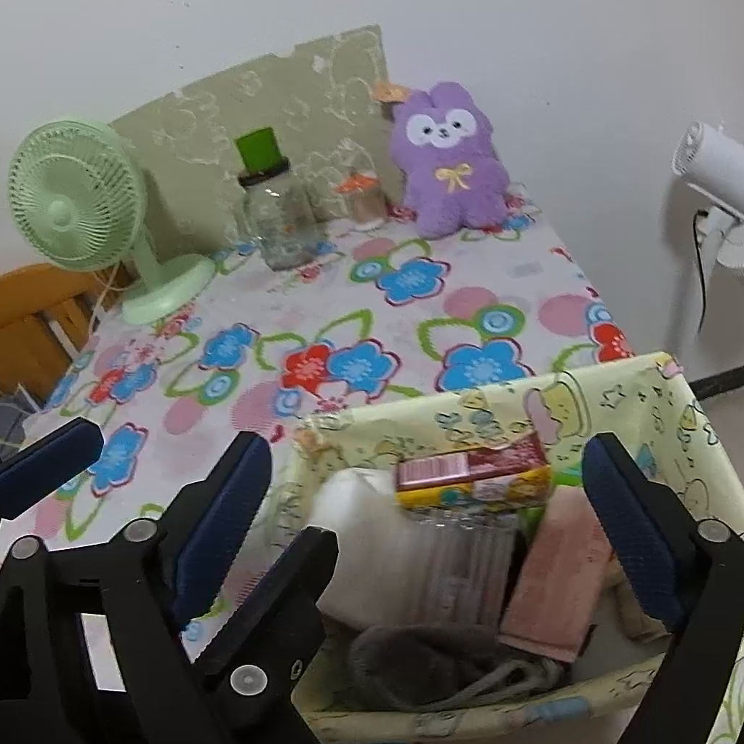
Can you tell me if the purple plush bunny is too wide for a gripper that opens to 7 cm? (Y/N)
Y.
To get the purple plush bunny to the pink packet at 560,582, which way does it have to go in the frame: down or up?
Down.
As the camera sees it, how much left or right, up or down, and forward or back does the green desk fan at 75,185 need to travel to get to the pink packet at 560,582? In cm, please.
Right: 47.7 cm, then down: 27.8 cm, then back: 22.1 cm.
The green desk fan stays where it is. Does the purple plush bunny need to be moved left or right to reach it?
Left.
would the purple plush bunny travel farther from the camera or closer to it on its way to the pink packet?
Closer.
